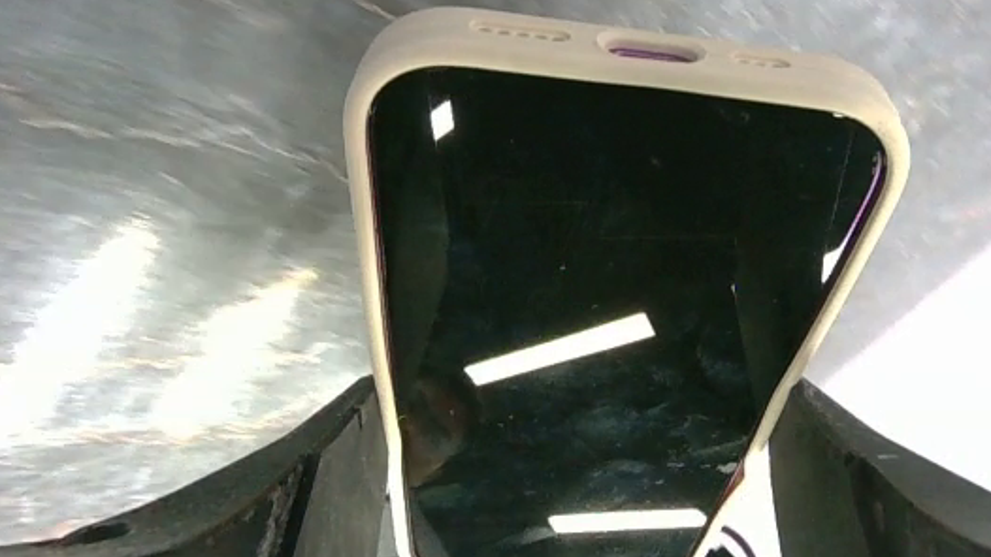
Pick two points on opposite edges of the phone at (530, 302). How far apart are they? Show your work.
True span ≈ 7.4 cm
Endpoints: (365, 282), (821, 339)
Span in pixels = √((821 - 365)² + (339 - 282)²) = 460 px
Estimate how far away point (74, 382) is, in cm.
14.7
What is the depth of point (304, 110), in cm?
12.8
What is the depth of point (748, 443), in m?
0.14
